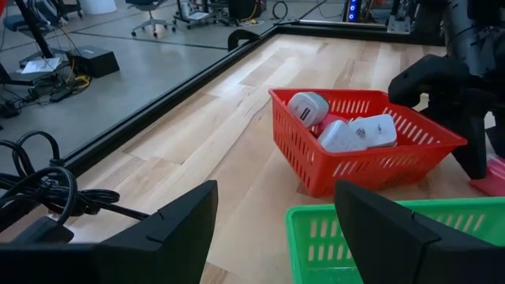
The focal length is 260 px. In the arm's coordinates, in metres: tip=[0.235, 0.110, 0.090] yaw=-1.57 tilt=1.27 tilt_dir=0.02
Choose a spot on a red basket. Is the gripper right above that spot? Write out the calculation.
Red basket: at (379, 168)
Going straight down, the gripper lands: below the image
Gap right in the image: about 0.094 m
Gap up in the image: about 0.089 m
Image right, in the arm's axes = (cos(yaw), sin(yaw)) = (cos(-1.57), sin(-1.57)) = (0.001, -1.000)
Image up, in the arm's axes = (-sin(yaw), cos(yaw)) = (1.000, 0.001)
Move = gap right * image right + gap up * image up = 0.094 * (0.001, -1.000) + 0.089 * (1.000, 0.001) = (0.089, -0.094) m
Goal = tip + move = (0.235, 0.110) + (0.089, -0.094) = (0.324, 0.016) m
Length of the move = sqrt(0.089^2 + (-0.094)^2) = 0.129 m
Lined up (within 0.02 m)? 0.129 >= 0.02, so no
